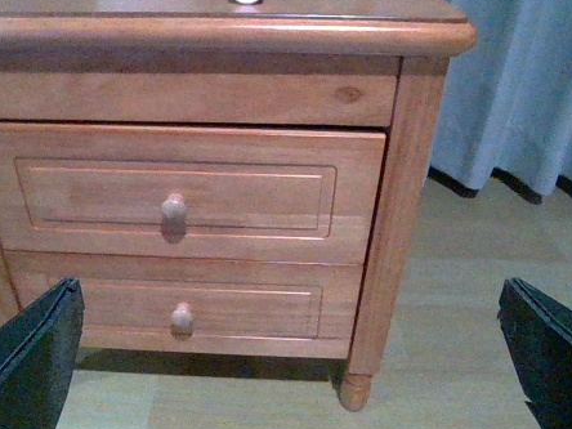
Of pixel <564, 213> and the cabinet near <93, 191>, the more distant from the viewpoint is pixel <564, 213>.
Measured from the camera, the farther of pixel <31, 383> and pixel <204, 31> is pixel <204, 31>.
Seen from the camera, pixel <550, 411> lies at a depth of 3.6 inches.
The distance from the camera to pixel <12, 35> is 14.6 inches.
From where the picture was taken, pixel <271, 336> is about 23.6 inches away.
